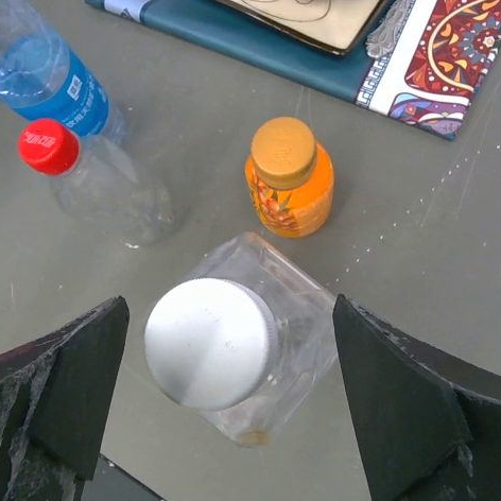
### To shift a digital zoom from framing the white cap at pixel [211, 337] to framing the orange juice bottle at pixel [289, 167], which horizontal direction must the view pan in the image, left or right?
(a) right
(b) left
(a) right

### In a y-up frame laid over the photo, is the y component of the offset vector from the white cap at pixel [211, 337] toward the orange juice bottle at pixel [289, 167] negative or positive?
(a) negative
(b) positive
(b) positive

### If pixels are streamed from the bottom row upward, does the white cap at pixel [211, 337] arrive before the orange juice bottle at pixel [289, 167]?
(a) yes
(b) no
(a) yes

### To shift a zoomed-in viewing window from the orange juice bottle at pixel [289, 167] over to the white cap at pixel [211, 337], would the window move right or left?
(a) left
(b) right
(a) left

